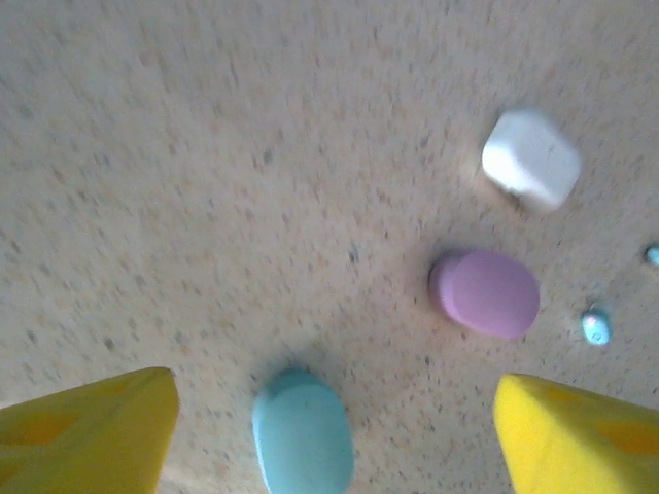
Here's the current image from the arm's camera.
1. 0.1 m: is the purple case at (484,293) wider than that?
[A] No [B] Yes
A
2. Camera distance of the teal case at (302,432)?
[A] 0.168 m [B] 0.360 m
A
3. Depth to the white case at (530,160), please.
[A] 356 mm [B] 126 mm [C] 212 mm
C
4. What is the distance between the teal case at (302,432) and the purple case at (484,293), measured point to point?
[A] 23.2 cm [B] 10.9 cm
B
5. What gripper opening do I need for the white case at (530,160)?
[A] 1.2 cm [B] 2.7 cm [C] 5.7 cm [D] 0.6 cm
C
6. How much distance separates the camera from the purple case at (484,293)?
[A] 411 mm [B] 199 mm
B
